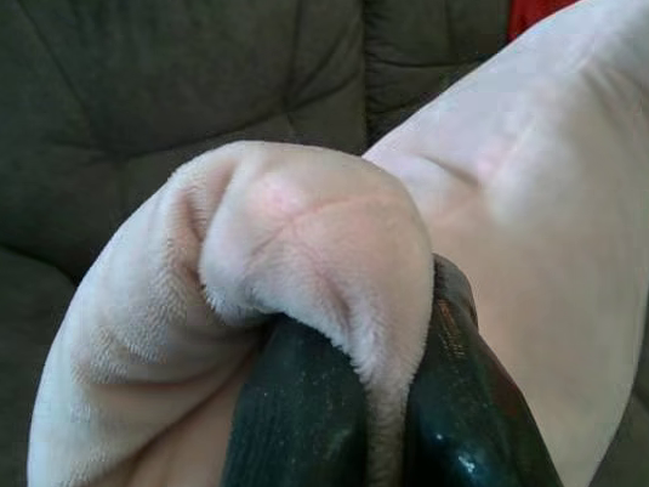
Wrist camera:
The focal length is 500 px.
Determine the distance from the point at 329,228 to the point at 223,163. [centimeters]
It's about 2 centimeters.
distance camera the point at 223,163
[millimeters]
Estimated at 76 millimeters.
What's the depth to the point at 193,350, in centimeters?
Maybe 8 centimeters.
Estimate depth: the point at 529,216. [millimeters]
Maybe 151 millimeters.
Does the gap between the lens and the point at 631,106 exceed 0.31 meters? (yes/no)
no
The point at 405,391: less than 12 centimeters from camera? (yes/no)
yes
